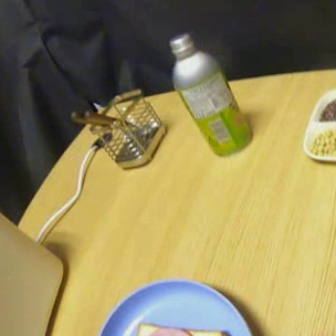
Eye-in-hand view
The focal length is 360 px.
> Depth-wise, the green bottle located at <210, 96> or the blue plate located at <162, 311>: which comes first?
The blue plate
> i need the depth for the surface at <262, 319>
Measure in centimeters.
Approx. 31.4 cm
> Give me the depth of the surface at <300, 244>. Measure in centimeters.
Approx. 34.8 cm
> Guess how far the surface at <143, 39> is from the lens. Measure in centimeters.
Approx. 92.5 cm
